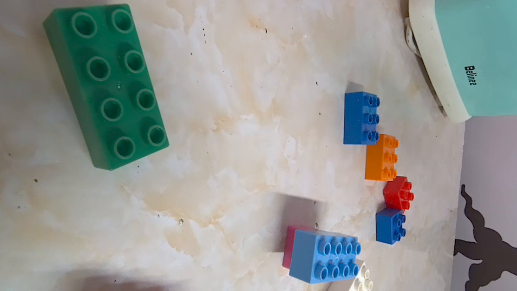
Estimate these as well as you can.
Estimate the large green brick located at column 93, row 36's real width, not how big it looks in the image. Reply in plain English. 34 millimeters, roughly.
